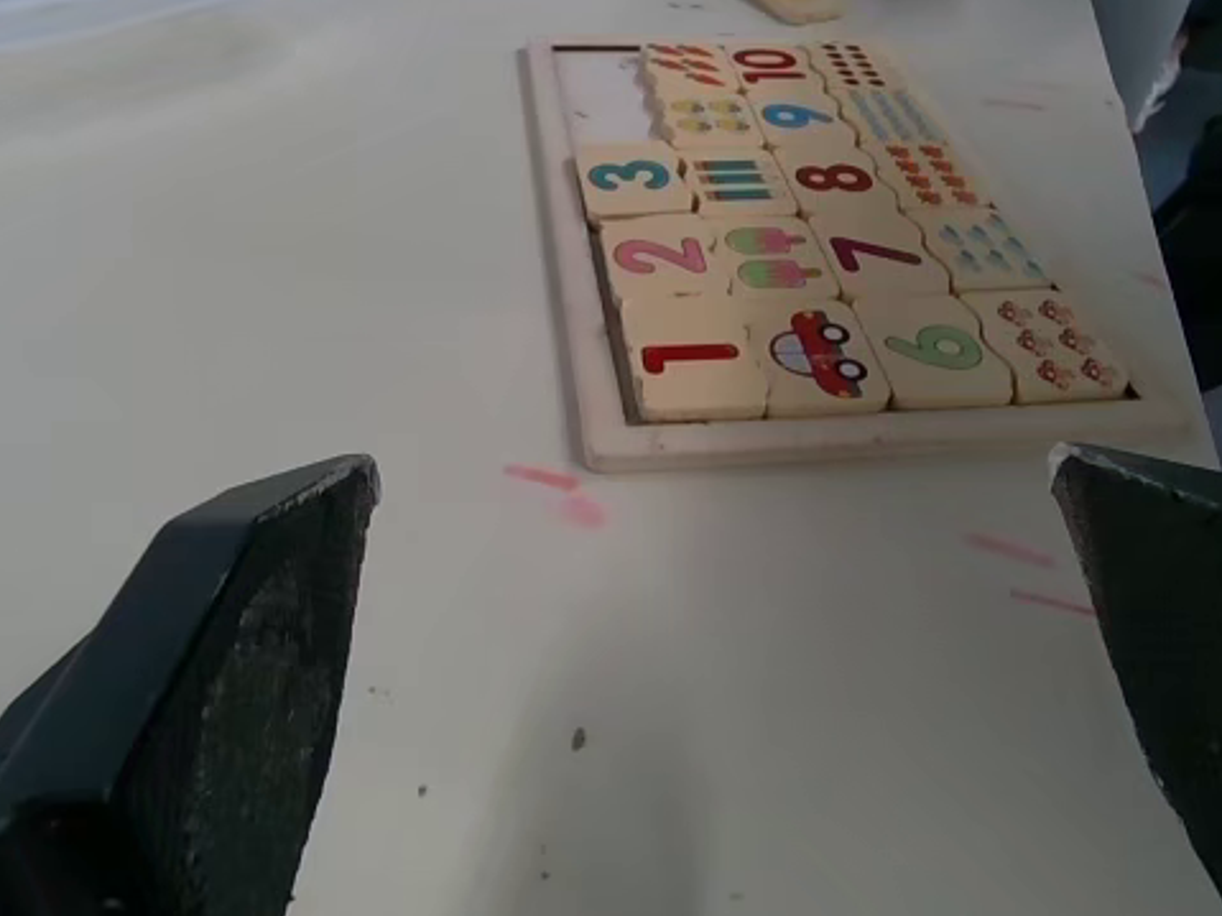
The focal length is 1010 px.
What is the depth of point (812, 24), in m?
0.380
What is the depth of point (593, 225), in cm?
25.7
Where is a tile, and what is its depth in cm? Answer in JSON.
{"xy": [692, 368], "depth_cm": 21.4}
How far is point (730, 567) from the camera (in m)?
0.179
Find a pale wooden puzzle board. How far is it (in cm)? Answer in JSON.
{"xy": [585, 80], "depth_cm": 32.6}
